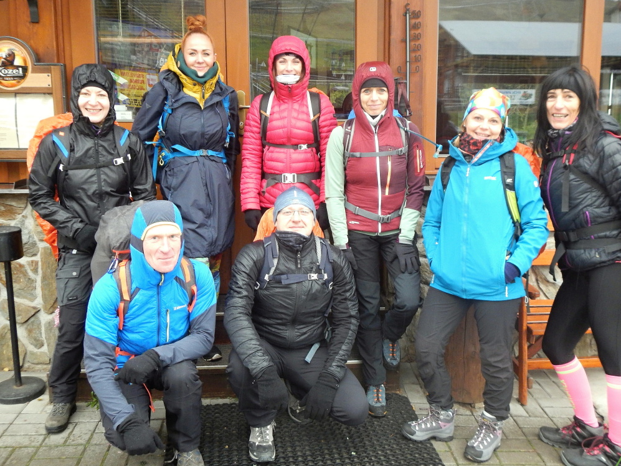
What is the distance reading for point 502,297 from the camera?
303 cm

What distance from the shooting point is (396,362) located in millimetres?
3776

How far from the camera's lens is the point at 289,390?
3.41 meters

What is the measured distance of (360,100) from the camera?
3.45 meters

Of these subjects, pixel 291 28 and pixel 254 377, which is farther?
pixel 291 28

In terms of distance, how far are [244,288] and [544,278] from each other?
258 cm

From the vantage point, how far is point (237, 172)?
169 inches

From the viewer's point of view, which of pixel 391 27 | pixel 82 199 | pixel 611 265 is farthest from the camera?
pixel 391 27

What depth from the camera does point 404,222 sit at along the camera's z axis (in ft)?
11.3

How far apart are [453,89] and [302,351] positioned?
2.53m

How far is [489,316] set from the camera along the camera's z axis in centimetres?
307

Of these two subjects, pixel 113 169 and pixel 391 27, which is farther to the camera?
pixel 391 27

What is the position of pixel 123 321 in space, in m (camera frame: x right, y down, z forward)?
(-0.93, 0.44, 2.85)

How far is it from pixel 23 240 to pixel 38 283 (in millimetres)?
338

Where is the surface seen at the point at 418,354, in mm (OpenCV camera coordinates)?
(624, 704, 3240)

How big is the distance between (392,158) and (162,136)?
1.48 m

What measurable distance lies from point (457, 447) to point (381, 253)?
1231mm

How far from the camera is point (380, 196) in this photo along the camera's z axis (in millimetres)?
3431

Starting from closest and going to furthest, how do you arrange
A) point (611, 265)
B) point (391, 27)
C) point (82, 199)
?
point (611, 265), point (82, 199), point (391, 27)

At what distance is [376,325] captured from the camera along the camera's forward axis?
3564mm

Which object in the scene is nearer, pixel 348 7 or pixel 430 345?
pixel 430 345

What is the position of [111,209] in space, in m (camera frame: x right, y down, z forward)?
(-1.13, -0.13, 3.23)

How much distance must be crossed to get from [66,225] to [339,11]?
2.57m
